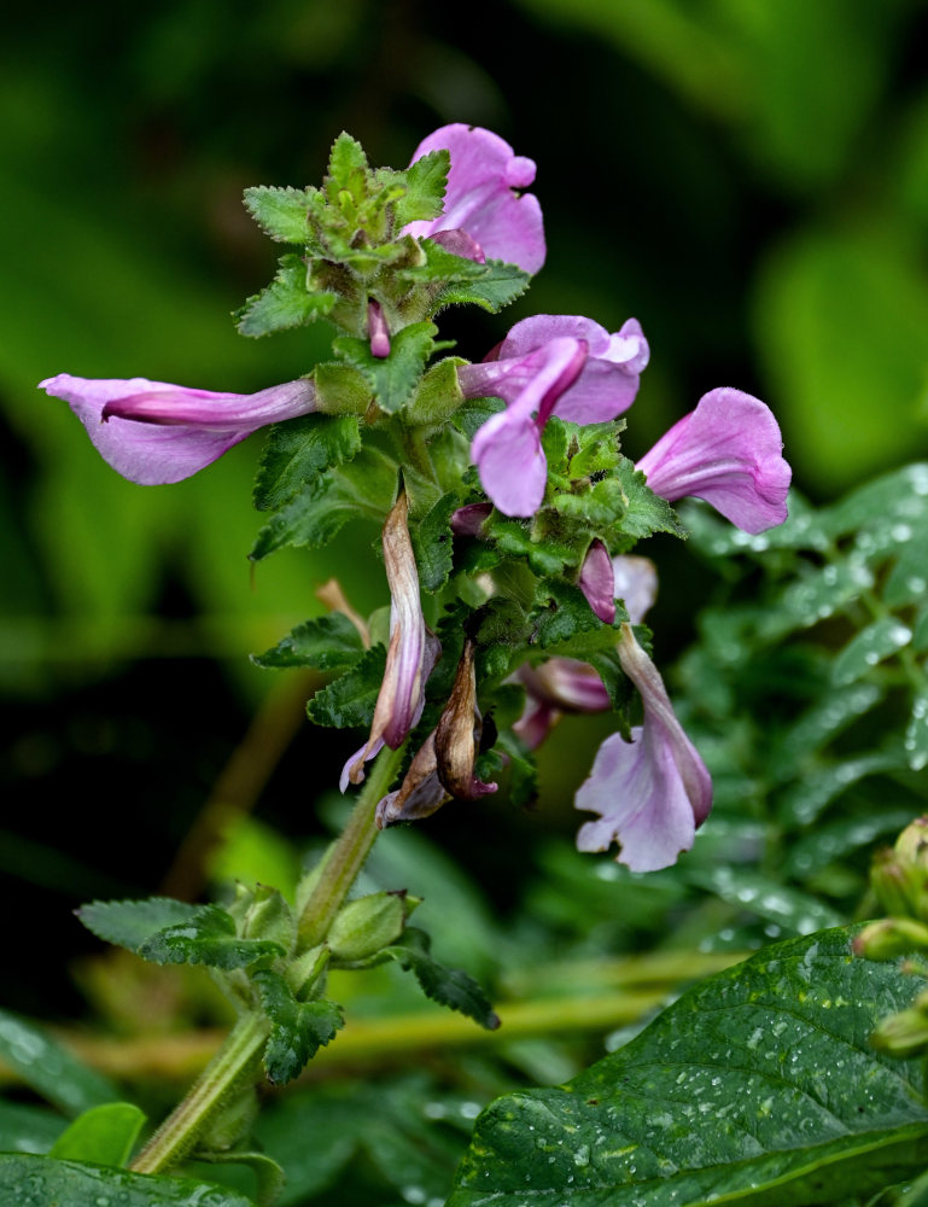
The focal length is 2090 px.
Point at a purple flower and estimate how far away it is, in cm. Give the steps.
Pixel: (401, 649)
Opposite edges: (360, 782), (403, 493)
Size in the image = sqrt((403 - 360)^2 + (782 - 493)^2) = 292 px
Actual size ≈ 2.2 cm
Depth = focal length * actual size / size in the image = 2090 * 2.2 / 292 = 15.7 cm
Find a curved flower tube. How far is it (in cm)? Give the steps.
Pixel: (171, 421)
Opposite edges: (41, 388), (314, 409)
Size in the image = sqrt((314 - 41)^2 + (409 - 388)^2) = 274 px
Actual size ≈ 2.1 cm
Depth = focal length * actual size / size in the image = 2090 * 2.1 / 274 = 16.0 cm
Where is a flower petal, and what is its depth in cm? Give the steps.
Pixel: (724, 460)
Opposite edges: (666, 432), (786, 491)
Size in the image = sqrt((786 - 666)^2 + (491 - 432)^2) = 134 px
Actual size ≈ 1.0 cm
Depth = focal length * actual size / size in the image = 2090 * 1.0 / 134 = 15.6 cm
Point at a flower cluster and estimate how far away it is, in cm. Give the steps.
Pixel: (476, 487)
Opposite edges: (307, 191), (687, 849)
Size in the image = sqrt((687 - 307)^2 + (849 - 191)^2) = 760 px
Actual size ≈ 5.8 cm
Depth = focal length * actual size / size in the image = 2090 * 5.8 / 760 = 15.9 cm
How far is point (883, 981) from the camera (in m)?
0.15
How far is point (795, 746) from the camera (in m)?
0.22
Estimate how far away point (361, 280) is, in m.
0.16
